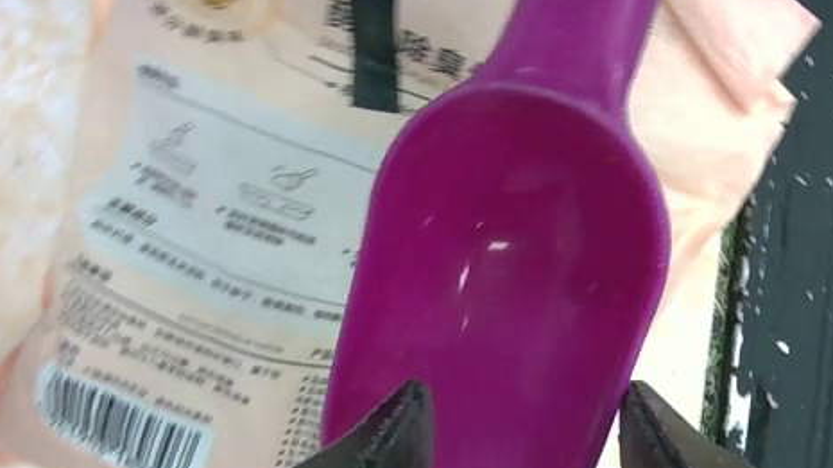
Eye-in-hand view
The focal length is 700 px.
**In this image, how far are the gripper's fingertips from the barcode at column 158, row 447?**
175 mm

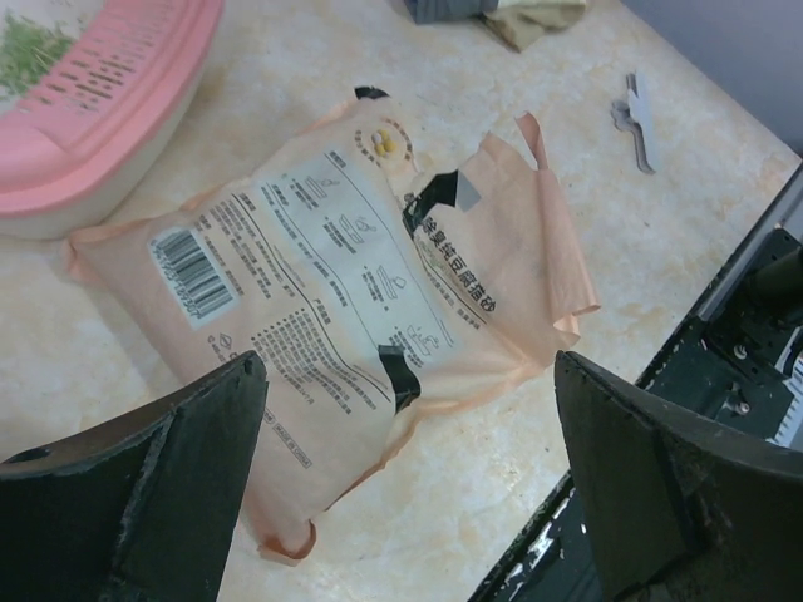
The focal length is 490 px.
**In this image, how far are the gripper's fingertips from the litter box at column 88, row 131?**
267 mm

